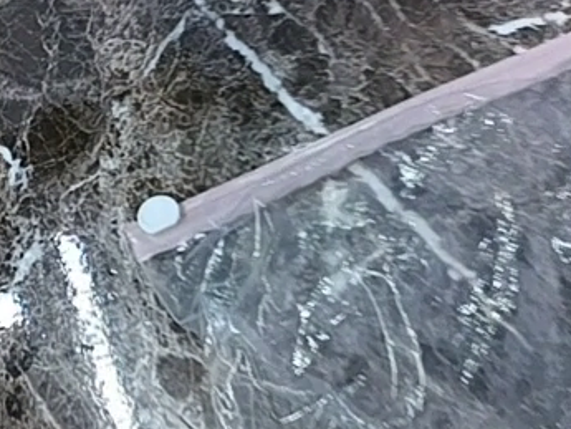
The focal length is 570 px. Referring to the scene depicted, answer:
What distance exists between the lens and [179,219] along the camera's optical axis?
7.93 inches

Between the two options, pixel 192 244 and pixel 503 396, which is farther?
pixel 192 244

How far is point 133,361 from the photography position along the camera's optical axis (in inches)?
7.59

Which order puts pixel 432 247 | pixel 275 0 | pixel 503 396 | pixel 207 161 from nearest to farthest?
pixel 503 396 < pixel 432 247 < pixel 207 161 < pixel 275 0

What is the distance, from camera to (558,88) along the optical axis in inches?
8.27

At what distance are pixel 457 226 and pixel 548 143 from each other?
0.052 m

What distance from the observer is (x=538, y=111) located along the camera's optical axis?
208 mm

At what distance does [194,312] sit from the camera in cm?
19.7

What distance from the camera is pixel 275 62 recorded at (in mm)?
230

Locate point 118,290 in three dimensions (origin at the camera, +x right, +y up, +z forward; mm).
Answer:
(-62, -29, 203)

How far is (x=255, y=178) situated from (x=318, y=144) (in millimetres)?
27

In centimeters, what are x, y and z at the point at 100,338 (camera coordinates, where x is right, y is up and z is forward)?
(-6.7, -4.6, 19.7)

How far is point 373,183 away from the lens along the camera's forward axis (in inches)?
8.11

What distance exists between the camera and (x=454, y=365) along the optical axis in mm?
180

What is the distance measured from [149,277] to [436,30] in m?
0.154

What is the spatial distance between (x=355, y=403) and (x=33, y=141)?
0.171 metres

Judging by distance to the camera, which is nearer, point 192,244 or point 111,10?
point 192,244

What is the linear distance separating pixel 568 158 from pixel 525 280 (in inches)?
2.07

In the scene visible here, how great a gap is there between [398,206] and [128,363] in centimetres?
11.2

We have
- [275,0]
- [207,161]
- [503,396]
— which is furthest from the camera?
[275,0]

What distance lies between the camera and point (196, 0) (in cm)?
24.8

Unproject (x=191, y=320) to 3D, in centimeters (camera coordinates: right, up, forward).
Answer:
(-3.3, -3.7, 19.6)
